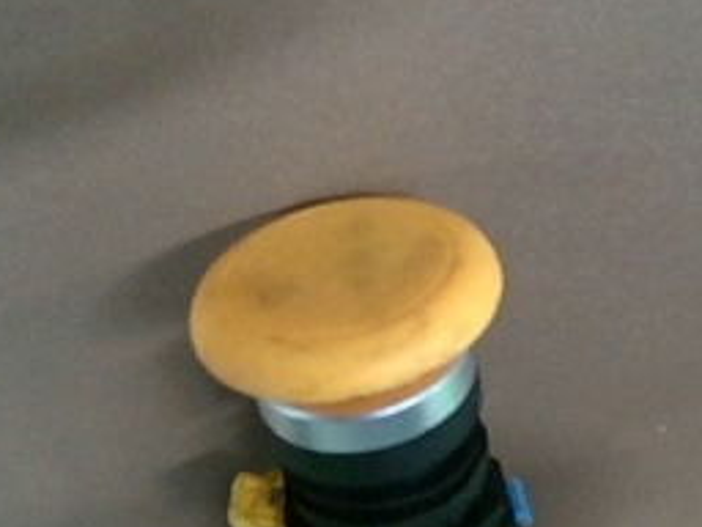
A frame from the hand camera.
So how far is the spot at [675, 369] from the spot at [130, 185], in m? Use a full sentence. Measured in 3D, the distance from the spot at [675, 369] to the spot at [130, 185] is 0.087m.
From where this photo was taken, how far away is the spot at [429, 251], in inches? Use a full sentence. The spot at [429, 251] is at a depth of 5.2in.
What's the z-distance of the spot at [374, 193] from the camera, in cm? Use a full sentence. Measured from the camera, the spot at [374, 193] is 14.6cm away.
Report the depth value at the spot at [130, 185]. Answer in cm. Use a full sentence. The spot at [130, 185] sits 14.3cm from the camera.
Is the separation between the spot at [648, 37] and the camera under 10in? Yes
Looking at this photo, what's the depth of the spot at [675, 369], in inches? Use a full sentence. Along the camera's viewing axis, the spot at [675, 369] is 6.5in out.
